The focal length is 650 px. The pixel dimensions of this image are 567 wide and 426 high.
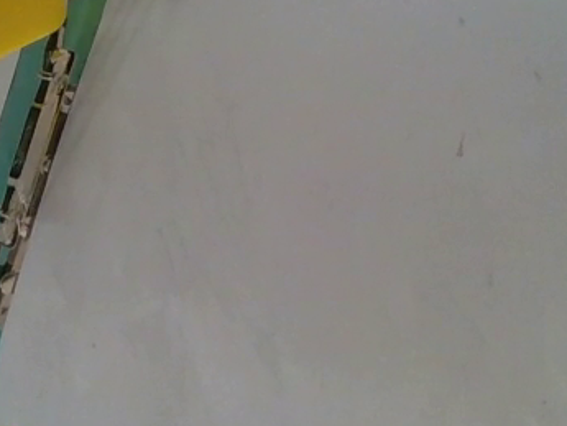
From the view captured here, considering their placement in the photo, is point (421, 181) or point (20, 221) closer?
point (421, 181)

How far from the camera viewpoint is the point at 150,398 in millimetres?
187

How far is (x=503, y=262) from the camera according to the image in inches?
5.53

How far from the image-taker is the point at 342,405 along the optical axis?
0.506ft

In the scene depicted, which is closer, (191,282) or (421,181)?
(421,181)

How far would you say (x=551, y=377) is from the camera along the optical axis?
13.2 centimetres

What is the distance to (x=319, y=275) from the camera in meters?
0.164

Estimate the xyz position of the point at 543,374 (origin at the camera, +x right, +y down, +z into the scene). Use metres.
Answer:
(0.050, 0.031, 0.133)

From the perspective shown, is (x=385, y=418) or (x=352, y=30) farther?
(x=352, y=30)

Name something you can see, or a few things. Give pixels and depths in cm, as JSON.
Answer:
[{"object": "fastener", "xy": [33, 183], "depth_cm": 23.2}]

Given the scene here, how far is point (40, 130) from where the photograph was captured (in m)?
0.229

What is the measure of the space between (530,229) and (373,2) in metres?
0.070

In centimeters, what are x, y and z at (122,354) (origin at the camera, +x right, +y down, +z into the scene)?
(-5.0, 4.4, 19.7)

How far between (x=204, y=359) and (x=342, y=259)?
0.050m

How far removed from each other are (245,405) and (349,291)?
4.1 cm

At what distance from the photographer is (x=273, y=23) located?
187 millimetres

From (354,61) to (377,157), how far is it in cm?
2.7

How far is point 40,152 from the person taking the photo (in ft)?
0.759
